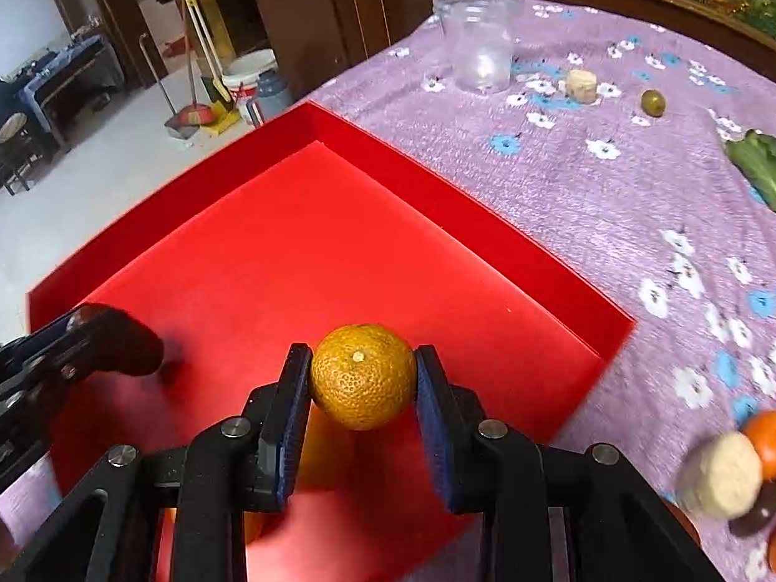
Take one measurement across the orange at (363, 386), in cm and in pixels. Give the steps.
Physical span ~ 3.1 cm
Edge pixels: (363, 324), (363, 430)
Apparent span = 430 - 324 = 106 px
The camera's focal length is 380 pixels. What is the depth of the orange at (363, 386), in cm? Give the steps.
Depth = focal length * physical span / apparent span = 380 * 3.1 / 106 = 11.1 cm
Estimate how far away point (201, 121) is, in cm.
196.1
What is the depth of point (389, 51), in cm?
36.1
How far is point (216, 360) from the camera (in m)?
0.172
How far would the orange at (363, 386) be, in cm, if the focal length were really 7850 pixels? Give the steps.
Depth = focal length * physical span / apparent span = 7850 * 3.1 / 106 = 229.6 cm
